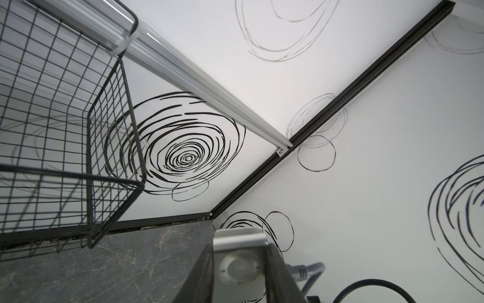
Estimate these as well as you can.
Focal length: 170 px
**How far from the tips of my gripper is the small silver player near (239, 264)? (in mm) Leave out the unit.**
13

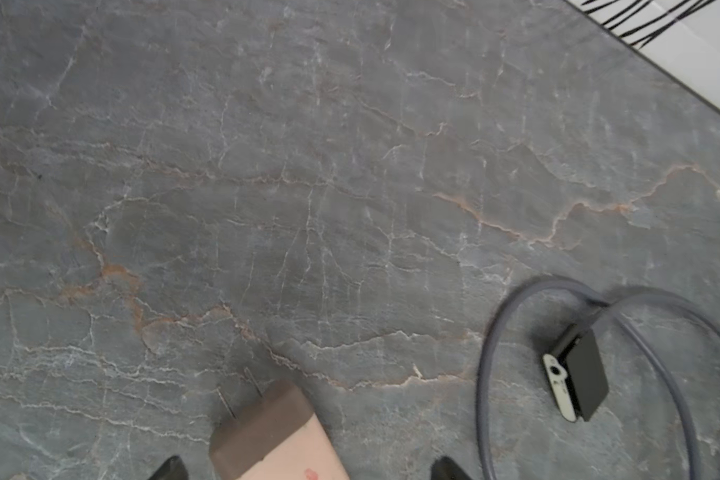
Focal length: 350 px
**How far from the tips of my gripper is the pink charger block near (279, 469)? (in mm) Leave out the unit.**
47

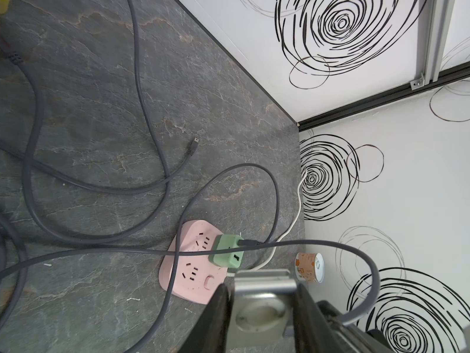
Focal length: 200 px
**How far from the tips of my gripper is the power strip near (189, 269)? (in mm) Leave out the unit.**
212

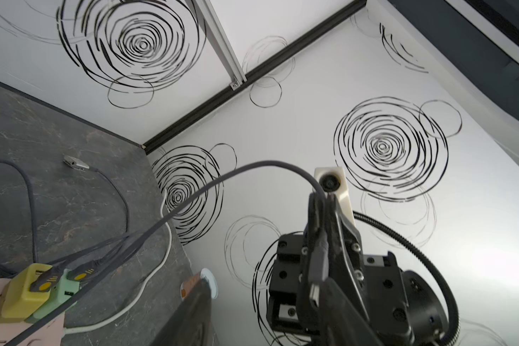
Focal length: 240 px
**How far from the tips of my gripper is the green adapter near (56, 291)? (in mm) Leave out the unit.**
316

